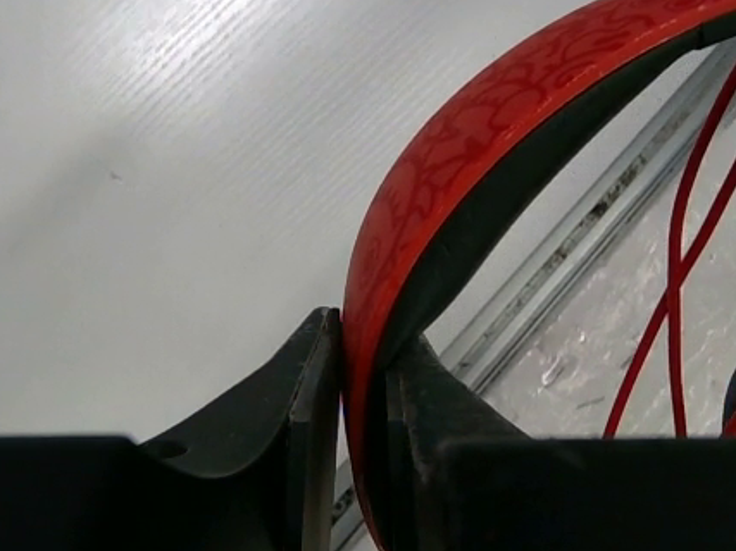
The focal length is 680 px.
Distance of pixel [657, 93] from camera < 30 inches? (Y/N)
Y
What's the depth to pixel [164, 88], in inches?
Maybe 13.6 inches.
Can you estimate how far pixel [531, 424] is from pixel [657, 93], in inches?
~8.2 inches
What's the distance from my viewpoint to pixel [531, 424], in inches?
Somewhere near 14.9 inches.
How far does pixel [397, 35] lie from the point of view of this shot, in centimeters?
Maybe 36.4 centimeters.
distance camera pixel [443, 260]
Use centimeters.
I'd estimate 10.9 centimeters.
